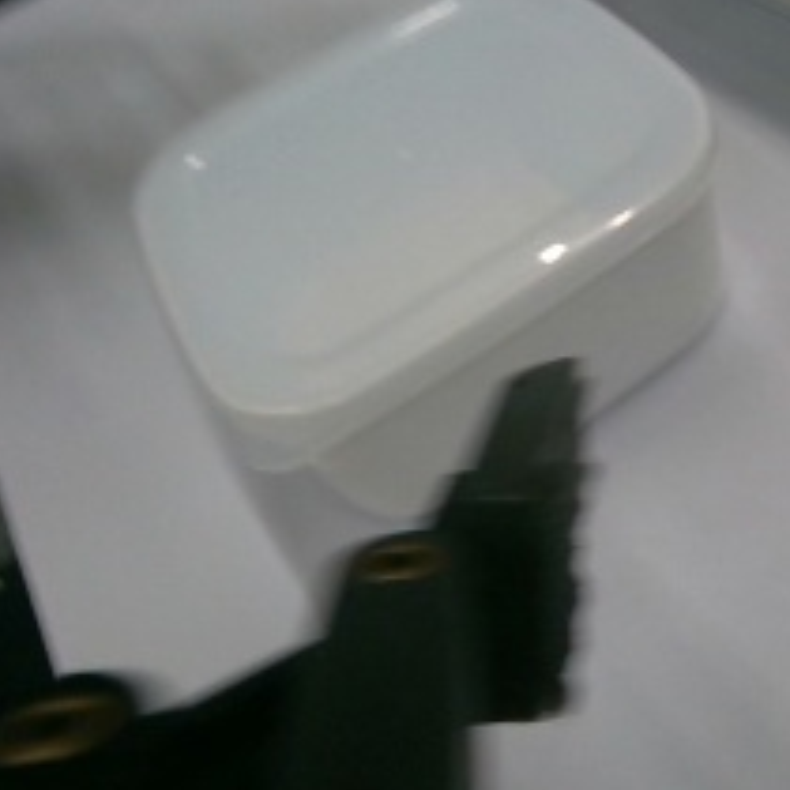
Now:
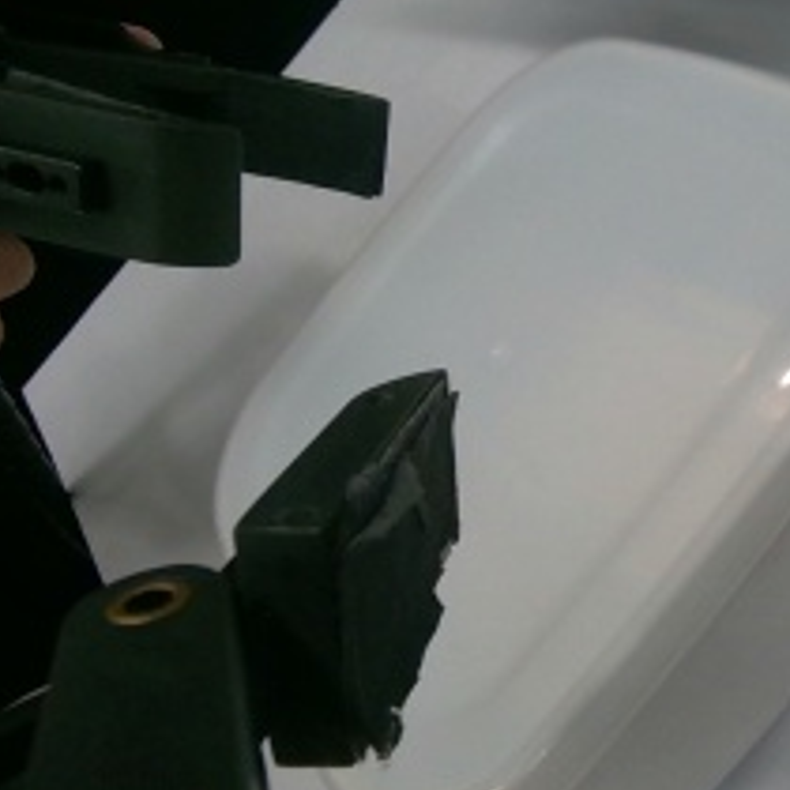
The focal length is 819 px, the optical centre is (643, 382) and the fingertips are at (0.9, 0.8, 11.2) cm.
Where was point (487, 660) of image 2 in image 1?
[319, 340]
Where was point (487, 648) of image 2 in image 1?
[318, 334]
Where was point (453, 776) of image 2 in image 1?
[277, 390]
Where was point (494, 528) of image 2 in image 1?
[348, 265]
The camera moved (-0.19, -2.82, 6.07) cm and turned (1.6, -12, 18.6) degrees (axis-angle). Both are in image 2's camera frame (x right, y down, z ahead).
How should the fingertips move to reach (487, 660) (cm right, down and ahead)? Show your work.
Match in image 1: (319, 340)
Lens distortion: small
Without the rotation = (319, 340) rotated by (-1.6, 12, -18.6) degrees = (509, 437)
Disparity in y = 437 - 660 = -223 px
Pixels from centre = 437 - 382 = 55 px
Depth = (focal length * move down - pixels from centre * move ahead) / disparity = (819 * (-2.82) - 55 * 6.07) / (-223) = (-2309.58 - 333.85) / (-223) = -2643.43 / (-223) = 11.9 cm
Right of the camera = (x - centre x) * depth / focal length = (487 - 643) * 11.9 / 819 = -2.3 cm
Down from the camera = (y - centre y) * depth / focal length = (660 - 382) * 11.9 / 819 = 4.0 cm
Offset = (right, down, depth) - fingertips = (-2.3, 4.0, 11.9) - (0.9, 0.8, 11.2) = (-3.2, 3.2, 0.7) cm
Between the fingers? no
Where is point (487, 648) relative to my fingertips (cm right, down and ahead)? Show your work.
Match in image 1: (318, 334)
Lens distortion: small
Without the rotation = (318, 334) rotated by (-1.6, 12, -18.6) degrees = (506, 432)
Disparity in y = 432 - 648 = -216 px
Pixels from centre = 432 - 382 = 50 px
Depth = (focal length * move down - pixels from centre * move ahead) / disparity = (819 * (-2.82) - 50 * 6.07) / (-216) = (-2309.58 - 303.5) / (-216) = -2613.08 / (-216) = 12.1 cm
Right of the camera = (x - centre x) * depth / focal length = (487 - 643) * 12.1 / 819 = -2.3 cm
Down from the camera = (y - centre y) * depth / focal length = (648 - 382) * 12.1 / 819 = 3.9 cm
Offset = (right, down, depth) - fingertips = (-2.3, 3.9, 12.1) - (0.9, 0.8, 11.2) = (-3.2, 3.1, 0.9) cm
Between the fingers? no
